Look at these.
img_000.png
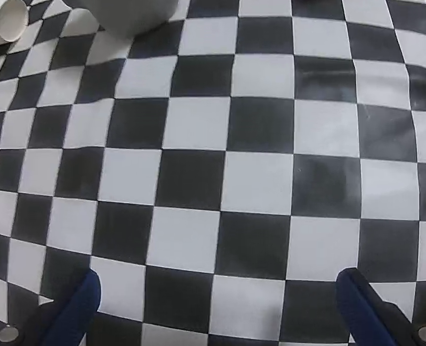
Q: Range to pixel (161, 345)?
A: ~18.1cm
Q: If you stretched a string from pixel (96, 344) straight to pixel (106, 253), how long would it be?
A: ~7.0cm
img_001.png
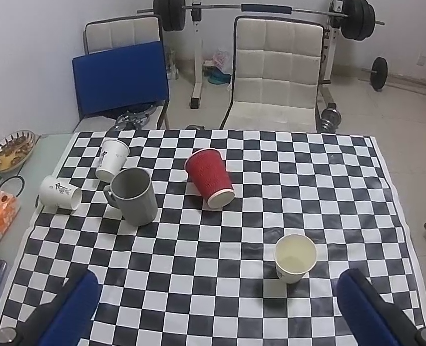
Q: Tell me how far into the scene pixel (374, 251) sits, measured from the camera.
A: ~58.3cm
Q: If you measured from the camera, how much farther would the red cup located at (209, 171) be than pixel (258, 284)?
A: ~10.2cm
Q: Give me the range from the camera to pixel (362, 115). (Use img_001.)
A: ~215.3cm
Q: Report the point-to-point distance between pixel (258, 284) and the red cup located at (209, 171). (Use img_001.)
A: ~25.3cm
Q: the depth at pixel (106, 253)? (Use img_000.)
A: ~20.4cm
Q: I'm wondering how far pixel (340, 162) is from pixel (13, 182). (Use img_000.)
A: ~26.8cm
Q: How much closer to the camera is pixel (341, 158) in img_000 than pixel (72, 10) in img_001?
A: 101.2cm
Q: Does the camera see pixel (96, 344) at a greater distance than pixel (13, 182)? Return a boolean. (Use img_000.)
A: False
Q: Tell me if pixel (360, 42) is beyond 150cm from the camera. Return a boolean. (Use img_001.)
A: True
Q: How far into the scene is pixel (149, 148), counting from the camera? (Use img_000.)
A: ~21.7cm
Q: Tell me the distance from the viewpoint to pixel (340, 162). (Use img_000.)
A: ~19.0cm
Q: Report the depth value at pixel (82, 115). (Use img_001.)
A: ~146.7cm
